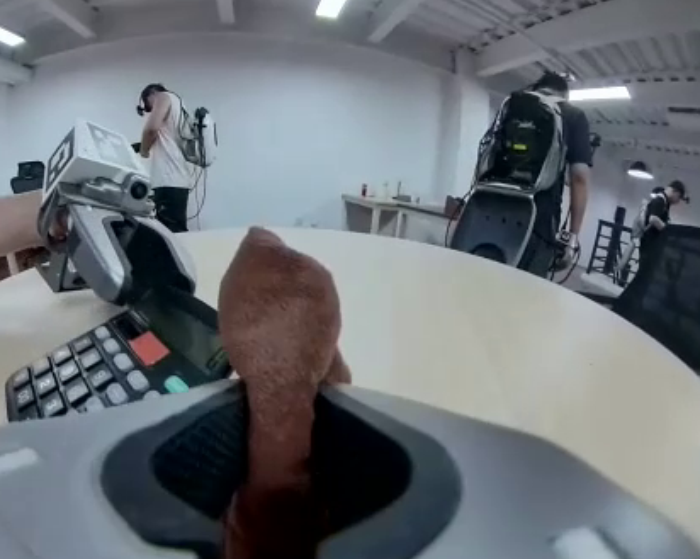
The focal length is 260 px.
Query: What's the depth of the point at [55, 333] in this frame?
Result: about 5 inches
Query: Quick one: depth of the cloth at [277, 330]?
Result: about 3 inches
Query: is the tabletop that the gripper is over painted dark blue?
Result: no, it's a pale cream colour
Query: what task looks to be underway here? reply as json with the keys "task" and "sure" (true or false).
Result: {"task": "handling a brown cloth-like item over a round table with hand-held grippers", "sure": false}
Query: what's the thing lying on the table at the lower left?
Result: it's a dark calculator with grey keys and a red one.
